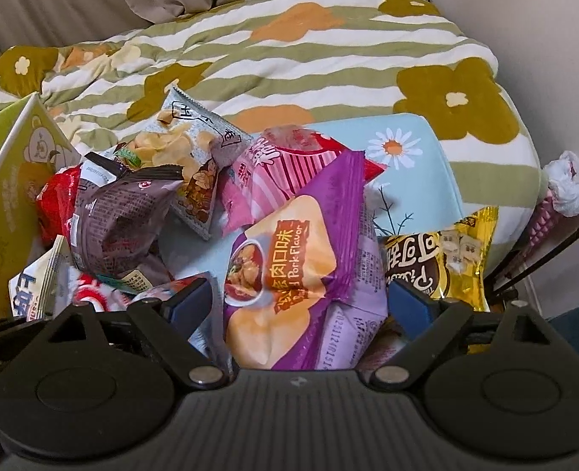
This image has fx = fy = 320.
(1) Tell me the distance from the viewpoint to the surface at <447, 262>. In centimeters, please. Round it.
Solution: 15 cm, roughly.
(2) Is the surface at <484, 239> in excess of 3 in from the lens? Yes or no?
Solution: yes
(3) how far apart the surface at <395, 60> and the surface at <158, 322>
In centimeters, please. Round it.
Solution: Looks like 75 cm.
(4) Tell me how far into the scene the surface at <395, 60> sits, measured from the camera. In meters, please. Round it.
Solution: About 0.63 m from the camera.
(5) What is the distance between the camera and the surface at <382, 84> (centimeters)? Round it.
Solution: Its depth is about 60 cm.
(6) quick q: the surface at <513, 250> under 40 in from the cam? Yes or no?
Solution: yes
